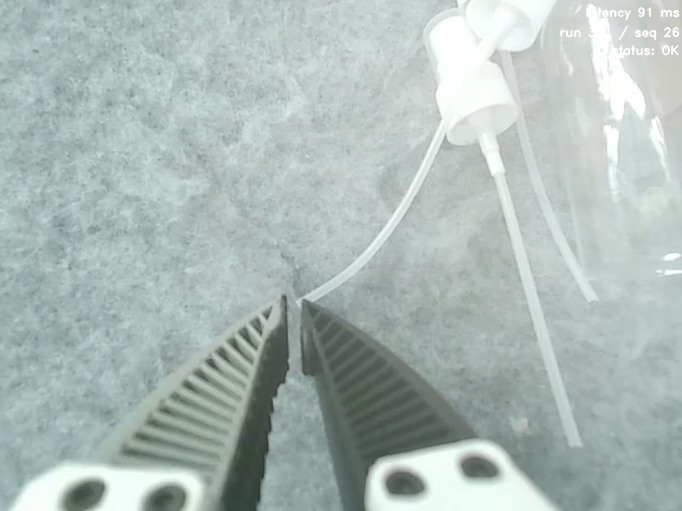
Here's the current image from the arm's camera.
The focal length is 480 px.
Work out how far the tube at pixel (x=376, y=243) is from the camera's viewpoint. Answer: 15 centimeters
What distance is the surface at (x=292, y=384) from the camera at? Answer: 15 centimeters
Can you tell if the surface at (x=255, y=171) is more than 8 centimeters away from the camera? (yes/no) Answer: yes
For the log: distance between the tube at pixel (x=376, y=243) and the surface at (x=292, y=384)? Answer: 5 centimeters
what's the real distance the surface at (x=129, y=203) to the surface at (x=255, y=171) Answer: 4 centimeters
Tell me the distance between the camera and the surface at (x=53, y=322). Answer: 15 centimeters
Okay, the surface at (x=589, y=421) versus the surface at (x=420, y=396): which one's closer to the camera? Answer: the surface at (x=420, y=396)
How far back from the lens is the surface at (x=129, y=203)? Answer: 16 centimeters
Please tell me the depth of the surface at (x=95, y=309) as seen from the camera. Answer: 15 centimeters
